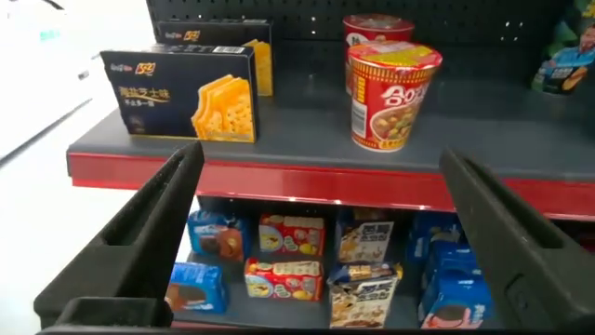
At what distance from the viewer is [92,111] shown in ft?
6.98

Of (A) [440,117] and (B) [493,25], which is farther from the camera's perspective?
(B) [493,25]

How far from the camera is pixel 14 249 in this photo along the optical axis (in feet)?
4.08

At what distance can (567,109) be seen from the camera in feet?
1.49

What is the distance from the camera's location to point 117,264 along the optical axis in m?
0.07

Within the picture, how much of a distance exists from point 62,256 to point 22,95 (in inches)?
44.95

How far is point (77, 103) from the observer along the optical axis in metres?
2.16

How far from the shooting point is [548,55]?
1.553ft

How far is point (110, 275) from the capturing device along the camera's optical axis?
67mm

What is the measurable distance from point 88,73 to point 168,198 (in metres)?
2.72

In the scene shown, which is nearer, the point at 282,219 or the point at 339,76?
the point at 339,76

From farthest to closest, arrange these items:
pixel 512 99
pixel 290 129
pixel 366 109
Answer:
pixel 512 99 → pixel 290 129 → pixel 366 109

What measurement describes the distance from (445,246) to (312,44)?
45.7 cm

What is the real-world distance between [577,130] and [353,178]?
1.079ft

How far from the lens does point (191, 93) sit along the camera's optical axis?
32.0cm

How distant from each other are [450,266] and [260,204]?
1.343 feet

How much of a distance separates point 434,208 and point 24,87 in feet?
7.60

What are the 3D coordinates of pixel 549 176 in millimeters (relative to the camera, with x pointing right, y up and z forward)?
(263, -5, 317)

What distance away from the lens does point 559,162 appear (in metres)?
0.34

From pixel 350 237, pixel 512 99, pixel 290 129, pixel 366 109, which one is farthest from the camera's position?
pixel 350 237

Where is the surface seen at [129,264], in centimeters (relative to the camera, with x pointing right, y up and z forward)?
(-4.0, -2.2, 7.1)

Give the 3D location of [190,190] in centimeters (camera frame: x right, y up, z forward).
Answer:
(-4.0, -0.7, 11.3)

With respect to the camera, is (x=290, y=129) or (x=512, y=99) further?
(x=512, y=99)
